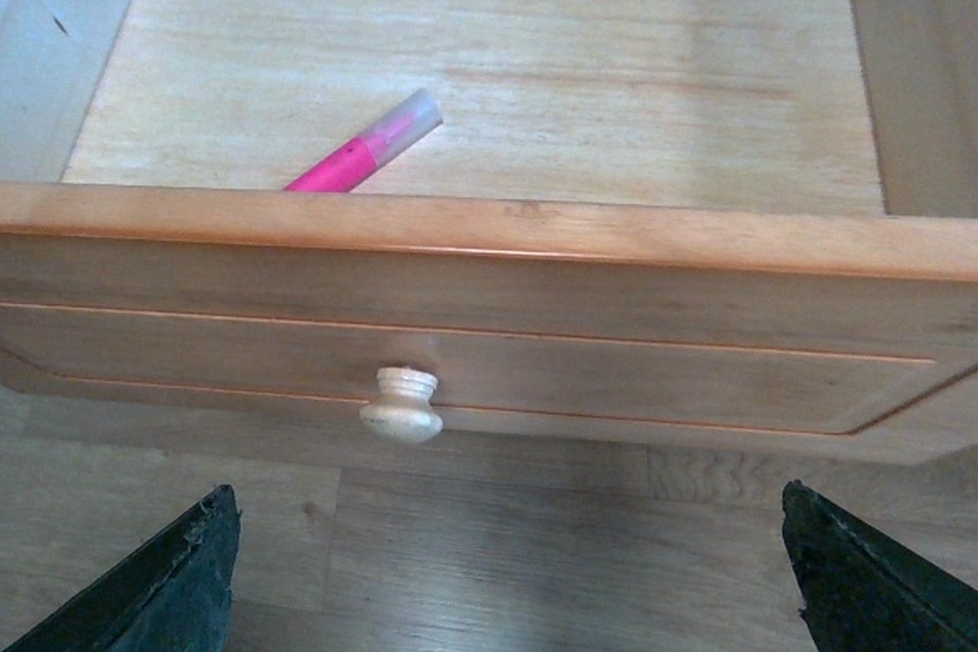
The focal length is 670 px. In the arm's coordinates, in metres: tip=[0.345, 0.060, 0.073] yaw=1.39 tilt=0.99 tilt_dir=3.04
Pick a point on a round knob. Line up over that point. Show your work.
Round knob: pixel (403, 407)
Where the gripper would land: (515, 643)
Gap right in the picture ≈ -0.029 m
Gap up in the picture ≈ 0.047 m
Picture right, in the arm's axes = (cos(yaw), sin(yaw)) = (cos(1.39), sin(1.39)) = (0.180, 0.984)
Picture up, in the arm's axes = (-sin(yaw), cos(yaw)) = (-0.984, 0.180)
Move = gap right × picture right + gap up × picture up = -0.029 × (0.180, 0.984) + 0.047 × (-0.984, 0.180) = (-0.051, -0.020) m
Target = tip + move = (0.345, 0.060) + (-0.051, -0.020) = (0.294, 0.040) m
Distance to move = √((-0.051)² + (-0.020)²) = 0.055 m
Lined up already (within 0.02 m)? 0.055 ≥ 0.02, so no
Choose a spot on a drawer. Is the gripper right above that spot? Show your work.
Drawer: pixel (661, 241)
Where the gripper would land: (515, 643)
Gap right in the picture ≈ 0.033 m
Gap up in the picture ≈ 0.054 m
Picture right, in the arm's axes = (cos(yaw), sin(yaw)) = (cos(1.39), sin(1.39)) = (0.180, 0.984)
Picture up, in the arm's axes = (-sin(yaw), cos(yaw)) = (-0.984, 0.180)
Move = gap right × picture right + gap up × picture up = 0.033 × (0.180, 0.984) + 0.054 × (-0.984, 0.180) = (-0.047, 0.042) m
Target = tip + move = (0.345, 0.060) + (-0.047, 0.042) = (0.298, 0.102) m
Distance to move = √((-0.047)² + 0.042²) = 0.063 m
Lined up (within 0.02 m)? 0.063 ≥ 0.02, so no
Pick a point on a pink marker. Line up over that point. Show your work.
Pink marker: pixel (356, 152)
Where the gripper would land: (515, 643)
Gap right in the picture ≈ -0.055 m
Gap up in the picture ≈ 0.164 m
Picture right, in the arm's axes = (cos(yaw), sin(yaw)) = (cos(1.39), sin(1.39)) = (0.180, 0.984)
Picture up, in the arm's axes = (-sin(yaw), cos(yaw)) = (-0.984, 0.180)
Move = gap right × picture right + gap up × picture up = -0.055 × (0.180, 0.984) + 0.164 × (-0.984, 0.180) = (-0.171, -0.025) m
Target = tip + move = (0.345, 0.060) + (-0.171, -0.025) = (0.174, 0.035) m
Distance to move = √((-0.171)² + (-0.025)²) = 0.173 m
Lined up already (within 0.02 m)? 0.173 ≥ 0.02, so no
